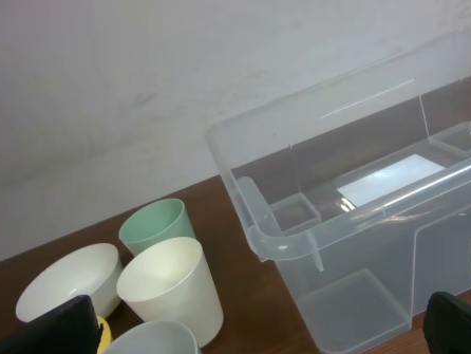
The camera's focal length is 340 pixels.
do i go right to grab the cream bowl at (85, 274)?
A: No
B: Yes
A
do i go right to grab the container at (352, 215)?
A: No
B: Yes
B
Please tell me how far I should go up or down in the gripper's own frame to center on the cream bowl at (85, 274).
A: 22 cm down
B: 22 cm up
A
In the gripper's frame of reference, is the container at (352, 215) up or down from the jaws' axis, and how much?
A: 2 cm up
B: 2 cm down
B
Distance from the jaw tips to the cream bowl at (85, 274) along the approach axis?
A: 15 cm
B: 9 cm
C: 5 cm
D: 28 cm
D
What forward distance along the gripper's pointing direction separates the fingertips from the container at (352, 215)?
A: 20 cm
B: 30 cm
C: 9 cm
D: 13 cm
C
